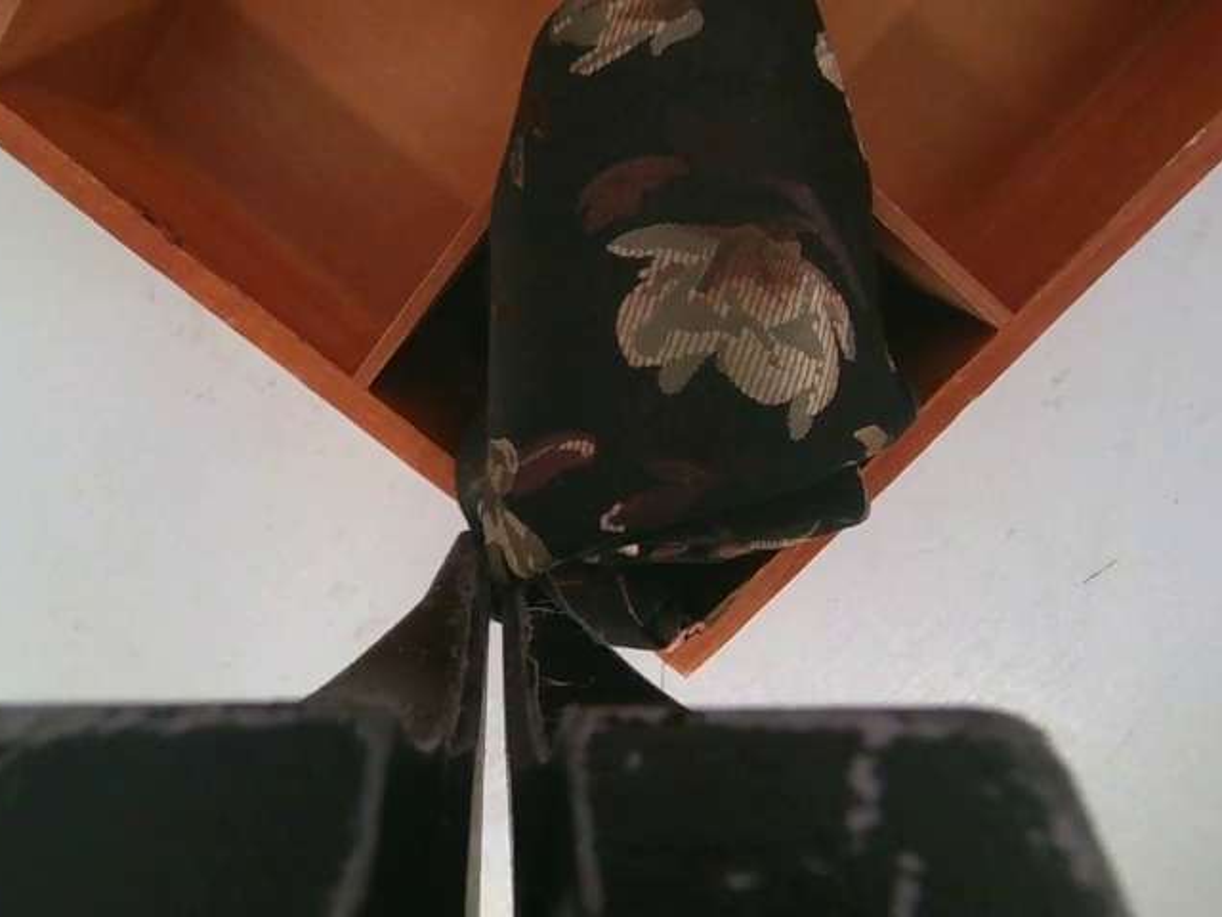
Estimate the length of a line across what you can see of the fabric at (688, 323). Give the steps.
Real size ≈ 5.5 cm
Edge pixels: (489, 323), (881, 323)
Apparent size = 881 − 489 = 392 px
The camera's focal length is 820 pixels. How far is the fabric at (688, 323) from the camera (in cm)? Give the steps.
Depth = focal length × real size / apparent size = 820 × 5.5 / 392 = 11.5 cm
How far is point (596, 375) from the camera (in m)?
0.11
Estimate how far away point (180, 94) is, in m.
0.18
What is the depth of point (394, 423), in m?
0.16
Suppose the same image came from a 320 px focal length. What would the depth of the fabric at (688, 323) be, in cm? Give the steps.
Depth = focal length × real size / apparent size = 320 × 5.5 / 392 = 4.5 cm
